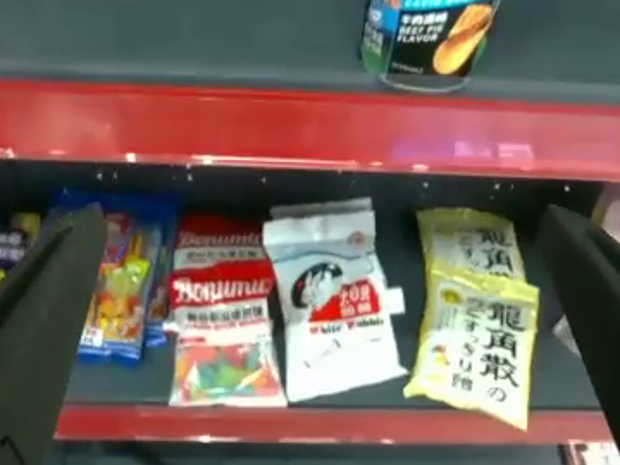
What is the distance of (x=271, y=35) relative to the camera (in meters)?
0.319

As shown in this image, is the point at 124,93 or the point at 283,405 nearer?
the point at 124,93

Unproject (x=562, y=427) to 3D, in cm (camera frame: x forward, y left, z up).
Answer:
(65.8, -28.6, -22.3)

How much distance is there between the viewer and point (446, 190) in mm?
783

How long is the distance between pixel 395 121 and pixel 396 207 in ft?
1.666

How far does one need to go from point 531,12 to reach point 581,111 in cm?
8.8

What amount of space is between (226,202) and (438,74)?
1.690ft

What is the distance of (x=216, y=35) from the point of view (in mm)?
316

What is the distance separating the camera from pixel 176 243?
2.376 feet

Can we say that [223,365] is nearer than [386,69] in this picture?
No

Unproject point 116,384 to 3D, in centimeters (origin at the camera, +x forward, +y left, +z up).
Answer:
(60.2, 21.0, -16.6)

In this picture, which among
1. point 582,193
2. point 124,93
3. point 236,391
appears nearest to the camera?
point 124,93

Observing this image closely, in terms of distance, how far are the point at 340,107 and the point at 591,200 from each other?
22.94 inches

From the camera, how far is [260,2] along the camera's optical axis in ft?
1.142

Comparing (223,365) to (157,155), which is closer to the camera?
(157,155)

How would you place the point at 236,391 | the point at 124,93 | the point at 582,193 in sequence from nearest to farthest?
the point at 124,93 < the point at 236,391 < the point at 582,193

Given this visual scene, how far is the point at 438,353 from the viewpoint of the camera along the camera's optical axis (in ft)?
2.120

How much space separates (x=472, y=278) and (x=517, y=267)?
64mm

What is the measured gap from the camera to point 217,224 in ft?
2.455

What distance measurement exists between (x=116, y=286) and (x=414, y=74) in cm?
47.6

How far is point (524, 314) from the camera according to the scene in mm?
694

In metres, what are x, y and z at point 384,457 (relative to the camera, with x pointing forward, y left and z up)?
(0.966, -0.127, -0.383)

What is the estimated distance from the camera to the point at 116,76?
0.930ft
